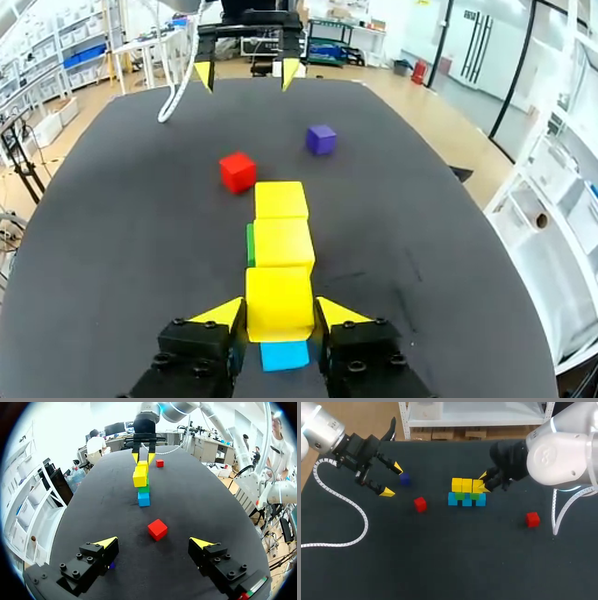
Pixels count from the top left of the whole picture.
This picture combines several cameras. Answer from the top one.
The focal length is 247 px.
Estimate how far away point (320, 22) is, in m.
3.063
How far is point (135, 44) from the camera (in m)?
1.447
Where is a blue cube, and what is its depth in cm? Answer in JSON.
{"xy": [283, 356], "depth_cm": 13.7}
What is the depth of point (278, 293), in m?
0.105
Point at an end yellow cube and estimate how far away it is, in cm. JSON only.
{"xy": [279, 300], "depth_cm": 10.2}
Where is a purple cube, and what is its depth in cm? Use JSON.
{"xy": [321, 138], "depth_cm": 31.7}
